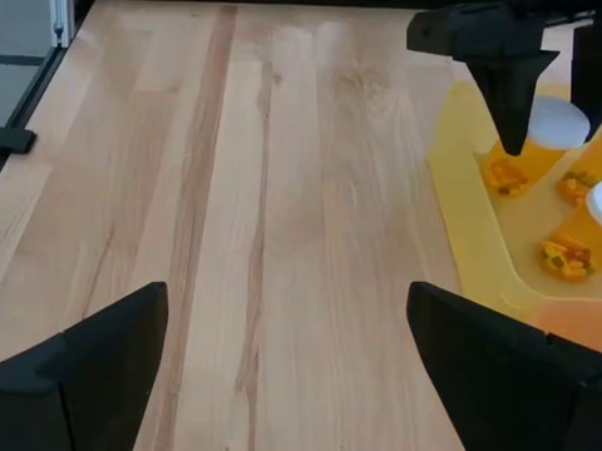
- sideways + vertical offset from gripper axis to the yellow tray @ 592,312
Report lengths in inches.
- 6.9 in to the right, 2.5 in down
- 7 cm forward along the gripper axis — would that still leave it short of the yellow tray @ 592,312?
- yes
